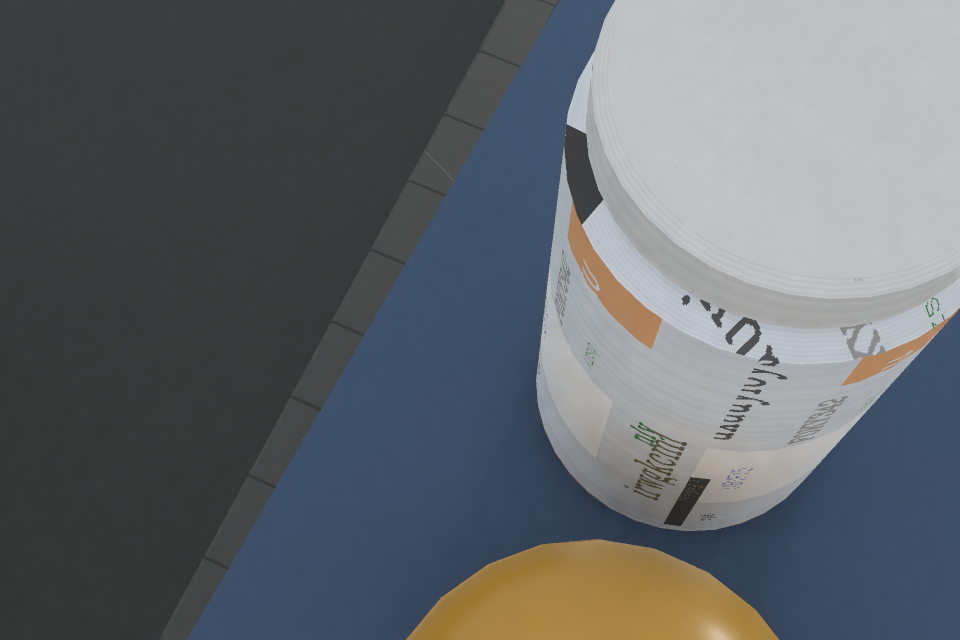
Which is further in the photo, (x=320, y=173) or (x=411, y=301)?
(x=320, y=173)

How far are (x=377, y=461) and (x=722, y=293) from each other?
0.462 feet

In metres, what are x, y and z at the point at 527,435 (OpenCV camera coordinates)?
(0.011, 0.027, 0.306)

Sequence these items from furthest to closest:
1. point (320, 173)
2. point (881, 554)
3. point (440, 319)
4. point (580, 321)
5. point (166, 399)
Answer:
1. point (320, 173)
2. point (166, 399)
3. point (440, 319)
4. point (881, 554)
5. point (580, 321)

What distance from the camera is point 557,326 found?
9.56 inches

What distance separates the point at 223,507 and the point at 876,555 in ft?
3.419

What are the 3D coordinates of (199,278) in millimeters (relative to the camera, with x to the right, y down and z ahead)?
(-287, -42, 1361)

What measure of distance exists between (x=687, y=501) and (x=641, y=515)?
0.070 feet

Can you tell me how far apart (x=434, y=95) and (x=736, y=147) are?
128.2 centimetres

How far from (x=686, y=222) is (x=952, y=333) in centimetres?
16.5

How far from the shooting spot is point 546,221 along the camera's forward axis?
0.325 metres

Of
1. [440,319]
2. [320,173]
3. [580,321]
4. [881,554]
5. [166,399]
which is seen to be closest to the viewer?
[580,321]

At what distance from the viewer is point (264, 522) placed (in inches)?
11.75

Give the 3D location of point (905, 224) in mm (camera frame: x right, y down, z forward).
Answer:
(56, -13, 174)

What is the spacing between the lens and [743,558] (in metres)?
0.295

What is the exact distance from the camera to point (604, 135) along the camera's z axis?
18.1 centimetres

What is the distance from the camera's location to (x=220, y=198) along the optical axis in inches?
54.87

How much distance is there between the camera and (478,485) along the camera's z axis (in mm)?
302

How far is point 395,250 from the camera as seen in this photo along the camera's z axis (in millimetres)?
692

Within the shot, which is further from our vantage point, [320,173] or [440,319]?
[320,173]

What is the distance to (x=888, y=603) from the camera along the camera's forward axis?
292mm

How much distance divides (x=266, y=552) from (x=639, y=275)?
0.139m

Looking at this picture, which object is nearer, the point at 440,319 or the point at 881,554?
the point at 881,554
